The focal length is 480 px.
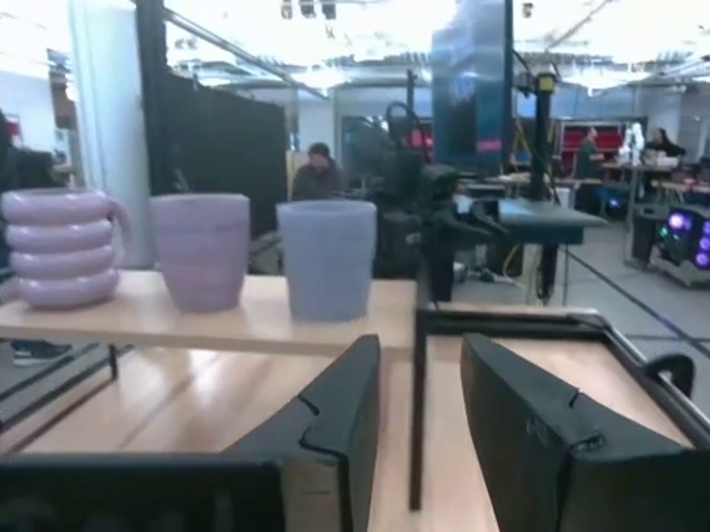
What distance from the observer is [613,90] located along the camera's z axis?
4.60 meters

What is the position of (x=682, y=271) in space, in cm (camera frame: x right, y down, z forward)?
(286.2, 4.6, 404.6)

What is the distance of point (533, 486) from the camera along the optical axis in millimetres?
68

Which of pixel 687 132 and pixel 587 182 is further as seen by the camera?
pixel 587 182

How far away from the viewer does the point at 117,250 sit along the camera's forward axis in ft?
1.74

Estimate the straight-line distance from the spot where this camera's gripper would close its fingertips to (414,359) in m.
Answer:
0.26

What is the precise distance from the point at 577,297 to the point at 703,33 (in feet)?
9.54

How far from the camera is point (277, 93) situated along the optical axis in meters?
4.47

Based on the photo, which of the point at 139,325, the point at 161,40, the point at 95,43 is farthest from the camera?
the point at 95,43

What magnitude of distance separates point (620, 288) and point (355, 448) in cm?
446.4

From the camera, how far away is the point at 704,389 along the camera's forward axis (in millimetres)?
2310

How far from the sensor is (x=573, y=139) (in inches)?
188.60

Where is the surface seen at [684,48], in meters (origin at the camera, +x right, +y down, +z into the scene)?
(3.111, -2.062, 4.383)

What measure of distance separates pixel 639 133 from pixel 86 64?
16.120 feet

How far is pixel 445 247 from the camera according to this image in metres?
0.63

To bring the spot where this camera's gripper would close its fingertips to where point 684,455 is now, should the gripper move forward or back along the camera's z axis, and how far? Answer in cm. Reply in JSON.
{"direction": "back", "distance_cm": 7.0}

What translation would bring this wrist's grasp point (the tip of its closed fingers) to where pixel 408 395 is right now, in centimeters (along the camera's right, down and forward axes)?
(5.3, 14.2, 48.4)

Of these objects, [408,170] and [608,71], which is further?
[608,71]

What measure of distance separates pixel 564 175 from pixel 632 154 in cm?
70.3

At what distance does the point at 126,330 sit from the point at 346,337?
188 mm

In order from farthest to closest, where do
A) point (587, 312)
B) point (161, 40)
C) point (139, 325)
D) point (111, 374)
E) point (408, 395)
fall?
point (587, 312)
point (161, 40)
point (111, 374)
point (408, 395)
point (139, 325)

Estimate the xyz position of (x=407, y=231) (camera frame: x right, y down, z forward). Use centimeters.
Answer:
(6.8, -4.5, 62.0)

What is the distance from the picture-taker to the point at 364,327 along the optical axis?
0.41m

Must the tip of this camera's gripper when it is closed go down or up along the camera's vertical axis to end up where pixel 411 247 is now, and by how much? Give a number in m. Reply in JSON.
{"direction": "up", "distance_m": 0.044}

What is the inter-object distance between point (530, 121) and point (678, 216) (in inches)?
136.81

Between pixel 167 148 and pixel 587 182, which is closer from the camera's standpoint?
pixel 167 148

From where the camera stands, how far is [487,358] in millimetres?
89
